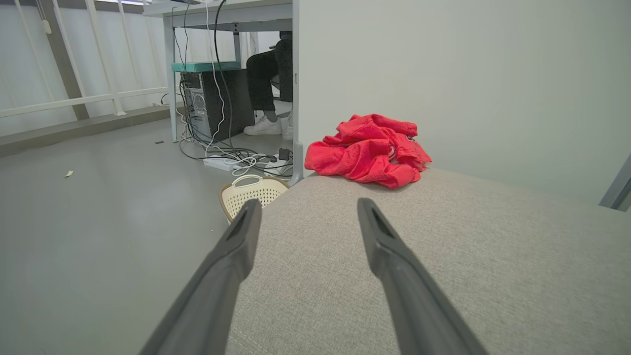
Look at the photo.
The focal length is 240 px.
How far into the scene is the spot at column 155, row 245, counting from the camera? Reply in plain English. Around 867 mm.
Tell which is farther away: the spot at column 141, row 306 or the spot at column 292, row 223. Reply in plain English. The spot at column 141, row 306 is the more distant one.
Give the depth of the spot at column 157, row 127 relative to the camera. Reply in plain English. Estimated at 2048 mm.
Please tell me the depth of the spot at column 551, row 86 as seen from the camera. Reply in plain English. Estimated at 565 mm.
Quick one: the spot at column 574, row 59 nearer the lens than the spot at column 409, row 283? no
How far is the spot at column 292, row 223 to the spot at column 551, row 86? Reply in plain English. Around 707 mm, point to point.
